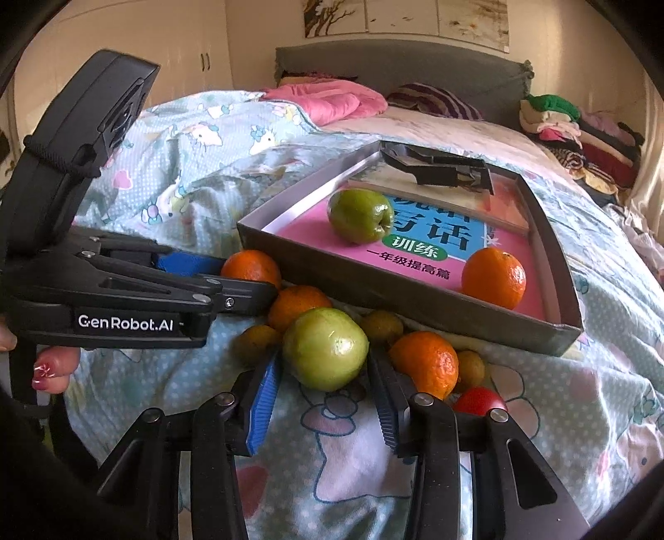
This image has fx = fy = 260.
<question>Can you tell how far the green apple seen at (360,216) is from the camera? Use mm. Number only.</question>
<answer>173</answer>
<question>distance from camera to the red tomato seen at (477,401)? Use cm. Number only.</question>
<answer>9.4</answer>
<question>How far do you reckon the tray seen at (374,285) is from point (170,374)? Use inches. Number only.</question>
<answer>4.8</answer>
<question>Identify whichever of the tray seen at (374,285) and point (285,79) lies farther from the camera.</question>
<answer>point (285,79)</answer>
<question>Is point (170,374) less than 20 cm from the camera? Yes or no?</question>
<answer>yes</answer>
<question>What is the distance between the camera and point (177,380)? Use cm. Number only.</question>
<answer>11.2</answer>
